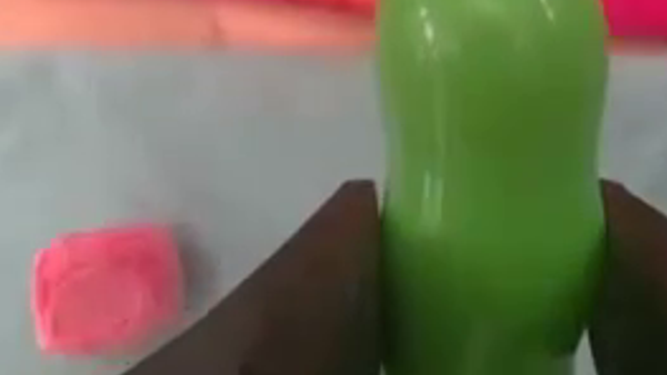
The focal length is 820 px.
(1) What's the camera's distance to point column 346, row 310? No need to be exact.
Solution: 7 cm from the camera.
(2) how much farther is point column 176, row 95 compared to point column 536, row 196
No need to be exact.
Solution: Just about 12 cm.
(3) What's the distance to point column 183, row 77 from the camera position? No need to be exact.
Solution: Around 20 cm.
(4) is point column 615, row 317 closer than 3.9 cm to the camera
Solution: no
(5) How far do you reckon point column 29, row 247 is from point column 346, row 310? No need to be exact.
Solution: roughly 16 cm
(6) I'd like the distance from the camera to point column 29, row 247. No need to be exact.
Solution: Roughly 21 cm from the viewpoint.
(7) how far apart point column 183, row 77 and point column 615, row 317
No need to be exact.
Solution: It's about 13 cm.
